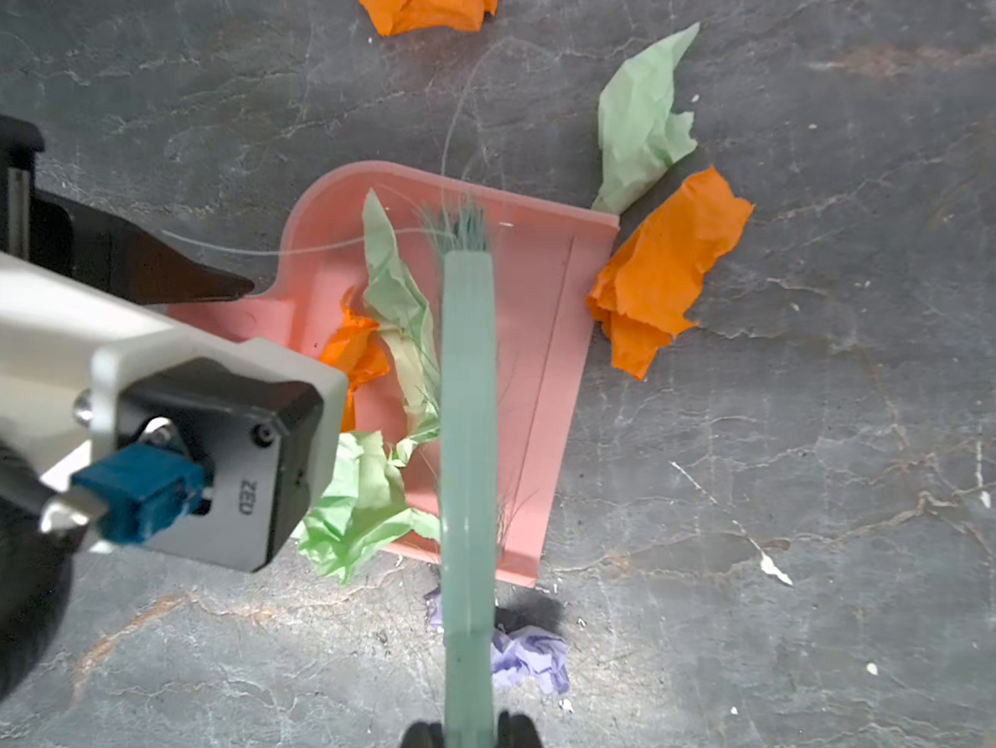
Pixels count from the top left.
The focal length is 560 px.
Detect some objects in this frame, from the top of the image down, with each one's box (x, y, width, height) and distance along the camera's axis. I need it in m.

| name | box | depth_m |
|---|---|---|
| green crumpled paper | [591, 23, 109, 192] | 0.217 |
| orange crumpled paper | [586, 168, 169, 212] | 0.219 |
| green crumpled paper | [363, 190, 76, 278] | 0.228 |
| purple crumpled paper | [426, 590, 144, 104] | 0.235 |

